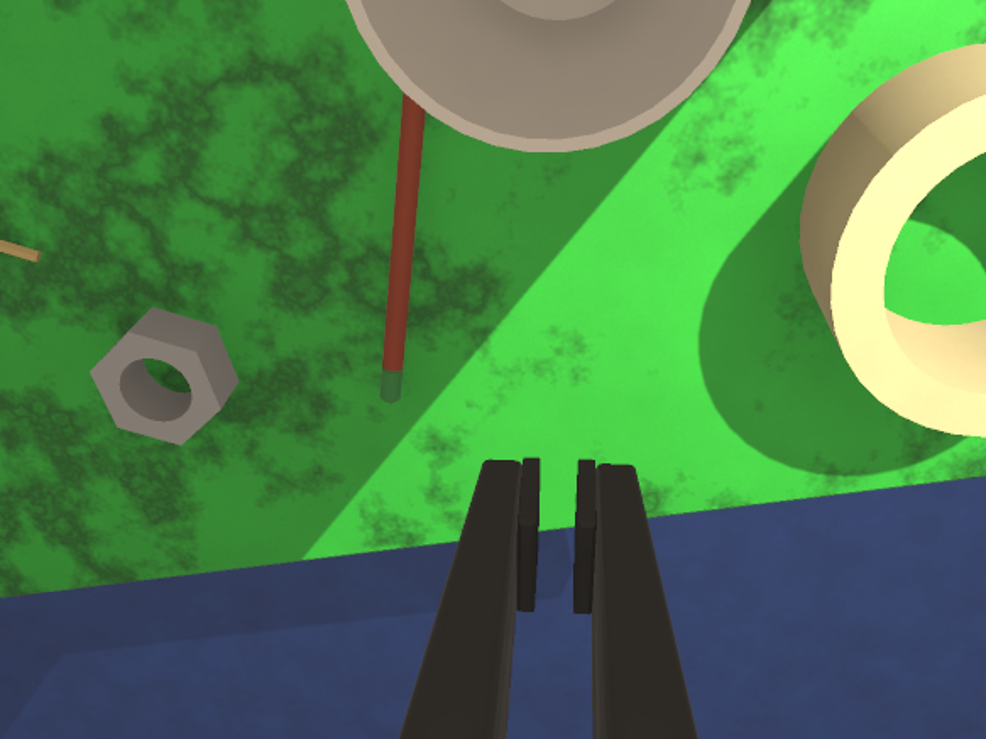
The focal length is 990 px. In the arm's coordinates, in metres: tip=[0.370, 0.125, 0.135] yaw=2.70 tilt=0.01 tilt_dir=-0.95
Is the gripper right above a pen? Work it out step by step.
Pen: at (401, 247)
Going straight down, the gripper lands at: (575, 145)
Error right in the image: about -0.055 m
Error up in the image: about -0.034 m
Image right, in the arm's axes = (cos(yaw), sin(yaw)) = (cos(2.70), sin(2.70)) = (-0.904, 0.427)
Image up, in the arm's axes = (-sin(yaw), cos(yaw)) = (-0.427, -0.904)
Move = error right * image right + error up * image up = -0.055 * (-0.904, 0.427) + (-0.034) * (-0.427, -0.904) = (0.064, 0.007) m
Goal = tip + move = (0.370, 0.125) + (0.064, 0.007) = (0.434, 0.132) m
Distance to move = sqrt(0.064^2 + 0.007^2) = 0.064 m
Lined up (within 0.02 m)? 0.064 >= 0.02, so no
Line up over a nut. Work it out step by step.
Nut: at (153, 399)
Going straight down, the gripper lands at: (575, 145)
Error right in the image: about -0.144 m
Error up in the image: about -0.093 m
Image right, in the arm's axes = (cos(yaw), sin(yaw)) = (cos(2.70), sin(2.70)) = (-0.904, 0.427)
Image up, in the arm's axes = (-sin(yaw), cos(yaw)) = (-0.427, -0.904)
Move = error right * image right + error up * image up = -0.144 * (-0.904, 0.427) + (-0.093) * (-0.427, -0.904) = (0.170, 0.023) m
Goal = tip + move = (0.370, 0.125) + (0.170, 0.023) = (0.540, 0.148) m
Distance to move = sqrt(0.170^2 + 0.023^2) = 0.172 m
Lined up before the move (within 0.02 m)? 0.172 >= 0.02, so no
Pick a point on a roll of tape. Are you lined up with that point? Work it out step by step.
Roll of tape: at (875, 198)
Going straight down, the gripper lands at: (575, 145)
Error right in the image: about 0.080 m
Error up in the image: about 0.001 m
Image right, in the arm's axes = (cos(yaw), sin(yaw)) = (cos(2.70), sin(2.70)) = (-0.904, 0.427)
Image up, in the arm's axes = (-sin(yaw), cos(yaw)) = (-0.427, -0.904)
Move = error right * image right + error up * image up = 0.080 * (-0.904, 0.427) + 0.001 * (-0.427, -0.904) = (-0.073, 0.033) m
Goal = tip + move = (0.370, 0.125) + (-0.073, 0.033) = (0.297, 0.158) m
Distance to move = sqrt((-0.073)^2 + 0.033^2) = 0.080 m
Lined up (within 0.02 m)? 0.080 >= 0.02, so no
